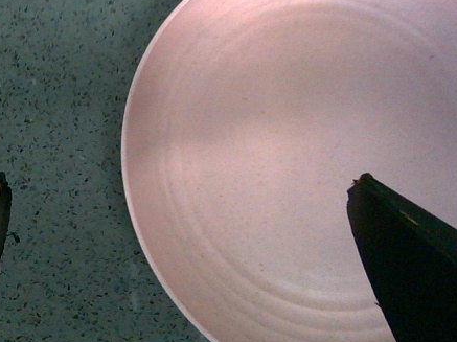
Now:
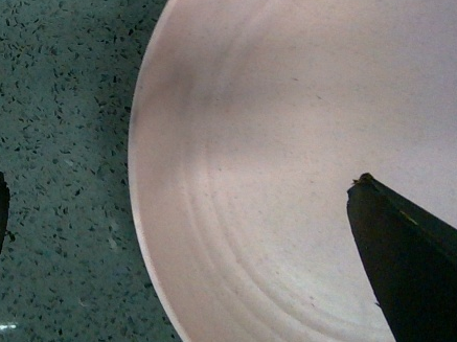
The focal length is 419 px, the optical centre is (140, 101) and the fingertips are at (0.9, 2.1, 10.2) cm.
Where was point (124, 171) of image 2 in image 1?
[120, 163]
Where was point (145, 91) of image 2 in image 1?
[135, 101]
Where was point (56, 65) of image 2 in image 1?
[76, 88]
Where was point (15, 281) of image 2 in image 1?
[36, 246]
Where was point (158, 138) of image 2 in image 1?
[144, 136]
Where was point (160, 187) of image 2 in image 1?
[145, 172]
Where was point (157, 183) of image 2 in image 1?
[143, 168]
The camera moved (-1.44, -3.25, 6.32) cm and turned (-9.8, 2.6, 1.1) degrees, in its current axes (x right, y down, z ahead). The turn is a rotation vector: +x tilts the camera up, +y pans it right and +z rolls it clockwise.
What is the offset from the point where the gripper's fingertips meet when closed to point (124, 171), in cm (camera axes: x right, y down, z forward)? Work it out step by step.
Match in image 1: (120, 163)
Lens distortion: small
Corrected for the turn = (120, 163) rotated by (9.8, -2.6, -1.1) degrees = (102, 92)
Shift in y = 92 − 171 = -79 px
Pixels from centre = 92 − 101 = -9 px
Depth = (focal length × move down − pixels from centre × move ahead) ÷ shift = (419 × (-3.25) − (-9) × 6.32) ÷ (-79) = (-1361.75 − (-56.88)) ÷ (-79) = -1304.87 ÷ (-79) = 16.5 cm
Right of the camera = (x − centre x) × depth ÷ focal length = (124 − 140) × 16.5 ÷ 419 = -0.6 cm
Down from the camera = (y − centre y) × depth ÷ focal length = (171 − 101) × 16.5 ÷ 419 = 2.8 cm
From the fingertips = (right, down, depth) − fingertips = (-0.6, 2.8, 16.5) − (0.9, 2.1, 10.2) = (-1.5, 0.7, 6.3) cm
Between the fingers? no
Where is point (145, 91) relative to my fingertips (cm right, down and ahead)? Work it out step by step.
Match in image 1: (135, 101)
Lens distortion: small
Corrected for the turn = (135, 101) rotated by (9.8, -2.6, -1.1) degrees = (115, 29)
Shift in y = 29 − 91 = -62 px
Pixels from centre = 29 − 101 = -72 px
Depth = (focal length × move down − pixels from centre × move ahead) ÷ shift = (419 × (-3.25) − (-72) × 6.32) ÷ (-62) = (-1361.75 − (-455.04)) ÷ (-62) = -906.71 ÷ (-62) = 14.6 cm
Right of the camera = (x − centre x) × depth ÷ focal length = (145 − 140) × 14.6 ÷ 419 = 0.2 cm
Down from the camera = (y − centre y) × depth ÷ focal length = (91 − 101) × 14.6 ÷ 419 = -0.3 cm
From the fingertips = (right, down, depth) − fingertips = (0.2, -0.3, 14.6) − (0.9, 2.1, 10.2) = (-0.7, -2.4, 4.4) cm
Between the fingers? no
